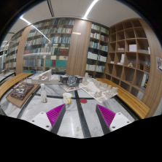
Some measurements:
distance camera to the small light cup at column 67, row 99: 0.629 m
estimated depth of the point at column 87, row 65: 2.580 m
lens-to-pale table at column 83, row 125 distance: 0.417 m
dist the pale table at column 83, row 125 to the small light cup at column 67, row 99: 0.309 m
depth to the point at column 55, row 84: 1.070 m
